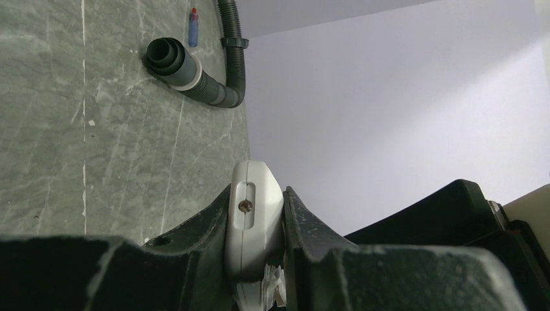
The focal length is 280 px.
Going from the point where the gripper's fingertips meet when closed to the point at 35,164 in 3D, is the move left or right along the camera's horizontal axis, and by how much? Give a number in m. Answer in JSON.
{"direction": "left", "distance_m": 0.173}

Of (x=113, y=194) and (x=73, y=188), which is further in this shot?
(x=113, y=194)

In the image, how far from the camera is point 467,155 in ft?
2.565

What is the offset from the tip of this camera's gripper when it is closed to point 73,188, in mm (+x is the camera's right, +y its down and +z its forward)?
(-165, 9, 87)

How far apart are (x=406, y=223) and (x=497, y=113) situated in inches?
33.93

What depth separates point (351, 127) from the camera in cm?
84.3

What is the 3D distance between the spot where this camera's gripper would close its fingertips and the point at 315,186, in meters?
0.702

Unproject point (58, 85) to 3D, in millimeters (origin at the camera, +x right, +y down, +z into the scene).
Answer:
(-183, -61, 235)

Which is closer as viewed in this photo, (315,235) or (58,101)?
(315,235)

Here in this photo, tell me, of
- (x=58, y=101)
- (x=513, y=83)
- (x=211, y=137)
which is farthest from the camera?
(x=513, y=83)

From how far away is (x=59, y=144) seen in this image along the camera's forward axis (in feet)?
0.750

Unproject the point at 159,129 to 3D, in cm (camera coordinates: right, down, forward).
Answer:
(-15.5, -3.7, 37.7)

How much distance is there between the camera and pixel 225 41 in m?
0.698

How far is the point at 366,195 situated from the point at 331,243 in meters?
0.773

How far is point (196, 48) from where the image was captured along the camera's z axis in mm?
543

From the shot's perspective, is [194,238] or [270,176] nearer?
[194,238]

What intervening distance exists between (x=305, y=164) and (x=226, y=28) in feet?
1.421

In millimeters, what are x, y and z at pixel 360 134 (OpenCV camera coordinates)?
(259, -68, 836)

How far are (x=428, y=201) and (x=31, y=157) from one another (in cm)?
26.9

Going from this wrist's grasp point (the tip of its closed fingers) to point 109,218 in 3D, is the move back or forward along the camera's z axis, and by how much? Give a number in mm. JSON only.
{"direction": "forward", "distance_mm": 121}

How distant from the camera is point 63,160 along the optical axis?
0.231 meters

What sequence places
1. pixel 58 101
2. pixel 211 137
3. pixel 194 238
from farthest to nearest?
pixel 211 137
pixel 58 101
pixel 194 238

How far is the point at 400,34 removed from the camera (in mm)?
857

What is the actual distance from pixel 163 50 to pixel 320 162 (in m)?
0.585

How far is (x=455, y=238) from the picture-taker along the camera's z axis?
132 millimetres

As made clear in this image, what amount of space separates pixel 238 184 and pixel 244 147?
0.700m

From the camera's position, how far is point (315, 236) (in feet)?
0.286
